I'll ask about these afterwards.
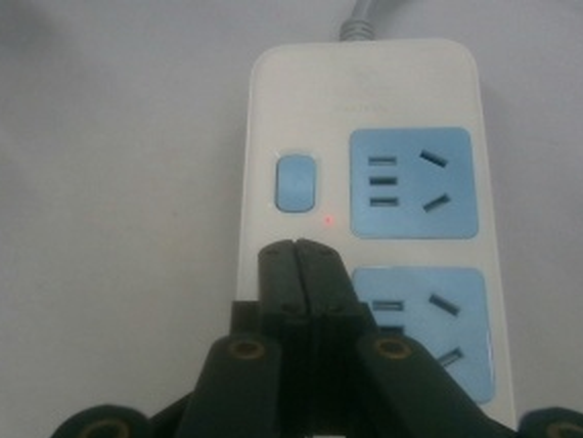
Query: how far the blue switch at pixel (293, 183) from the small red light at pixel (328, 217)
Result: 1.5 centimetres
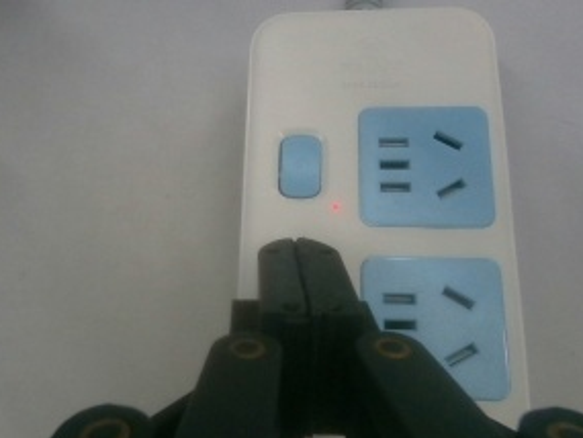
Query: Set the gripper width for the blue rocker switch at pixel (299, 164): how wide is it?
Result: 1.1 centimetres
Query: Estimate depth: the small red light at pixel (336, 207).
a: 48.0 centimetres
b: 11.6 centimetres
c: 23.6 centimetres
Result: b
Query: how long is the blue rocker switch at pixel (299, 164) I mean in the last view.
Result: 1.7 centimetres
